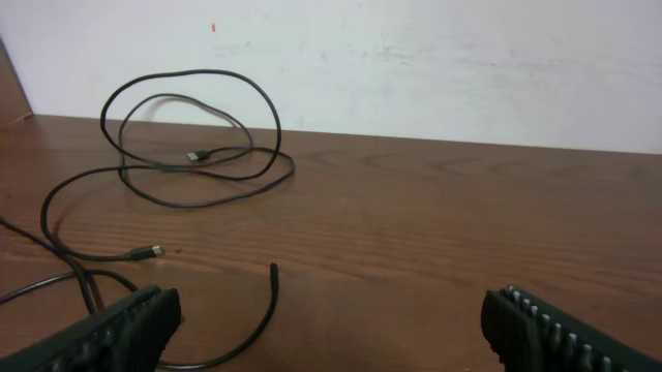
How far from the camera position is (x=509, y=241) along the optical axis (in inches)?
15.00

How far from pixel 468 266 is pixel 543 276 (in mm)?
75

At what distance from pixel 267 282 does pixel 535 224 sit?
328mm

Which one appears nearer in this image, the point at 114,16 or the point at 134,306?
the point at 134,306

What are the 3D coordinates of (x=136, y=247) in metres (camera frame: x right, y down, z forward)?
(-0.201, 0.062, 0.340)

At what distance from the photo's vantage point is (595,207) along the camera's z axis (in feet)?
1.49

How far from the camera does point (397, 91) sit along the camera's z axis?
573 millimetres

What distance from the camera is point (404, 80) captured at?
1.850ft

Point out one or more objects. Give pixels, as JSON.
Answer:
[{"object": "black cables", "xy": [197, 156]}]

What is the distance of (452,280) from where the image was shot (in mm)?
327

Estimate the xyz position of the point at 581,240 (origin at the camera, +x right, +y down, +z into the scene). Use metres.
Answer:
(0.292, 0.063, 0.391)

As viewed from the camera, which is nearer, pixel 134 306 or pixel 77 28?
pixel 134 306

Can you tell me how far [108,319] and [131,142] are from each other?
55.4 centimetres

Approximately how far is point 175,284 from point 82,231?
14.1 centimetres

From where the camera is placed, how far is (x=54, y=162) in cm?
47.2

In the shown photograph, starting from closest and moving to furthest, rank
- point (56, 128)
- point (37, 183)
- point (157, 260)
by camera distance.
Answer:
point (157, 260) → point (37, 183) → point (56, 128)

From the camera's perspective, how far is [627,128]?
59.8cm

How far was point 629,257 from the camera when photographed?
0.37m
